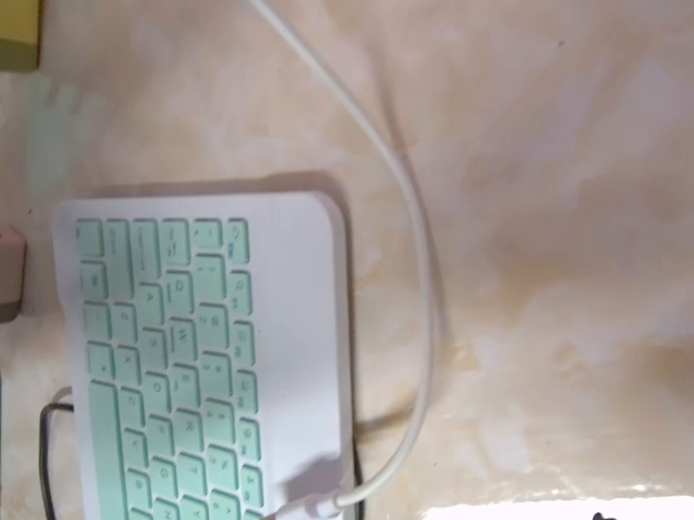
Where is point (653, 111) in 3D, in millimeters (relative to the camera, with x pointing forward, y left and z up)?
(108, -73, 33)

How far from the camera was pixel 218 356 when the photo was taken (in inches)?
7.59

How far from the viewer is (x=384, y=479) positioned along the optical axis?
155mm

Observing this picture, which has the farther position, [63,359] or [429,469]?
[63,359]

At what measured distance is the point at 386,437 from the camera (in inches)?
6.33

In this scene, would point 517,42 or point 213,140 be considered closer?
point 517,42

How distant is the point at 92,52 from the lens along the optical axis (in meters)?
0.234

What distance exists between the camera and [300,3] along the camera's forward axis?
0.542 feet

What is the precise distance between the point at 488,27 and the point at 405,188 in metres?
0.047

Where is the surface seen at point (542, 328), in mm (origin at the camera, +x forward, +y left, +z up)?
(127, -54, -18)

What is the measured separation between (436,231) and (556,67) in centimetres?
5.2

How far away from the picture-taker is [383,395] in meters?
0.160

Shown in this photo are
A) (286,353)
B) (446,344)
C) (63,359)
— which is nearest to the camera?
(446,344)

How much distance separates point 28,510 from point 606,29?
14.75 inches

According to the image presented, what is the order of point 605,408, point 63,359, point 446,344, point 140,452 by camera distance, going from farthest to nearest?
1. point 63,359
2. point 140,452
3. point 446,344
4. point 605,408

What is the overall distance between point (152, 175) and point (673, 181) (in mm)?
193

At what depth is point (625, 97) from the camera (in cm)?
11.1

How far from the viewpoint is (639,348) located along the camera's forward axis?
0.371 ft

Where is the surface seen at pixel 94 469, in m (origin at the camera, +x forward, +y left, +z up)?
(0.247, 0.118, -0.093)

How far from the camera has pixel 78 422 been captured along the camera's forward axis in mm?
251

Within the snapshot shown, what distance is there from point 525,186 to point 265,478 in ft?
0.446

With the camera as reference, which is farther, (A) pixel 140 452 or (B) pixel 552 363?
(A) pixel 140 452

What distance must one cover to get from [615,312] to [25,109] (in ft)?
0.937
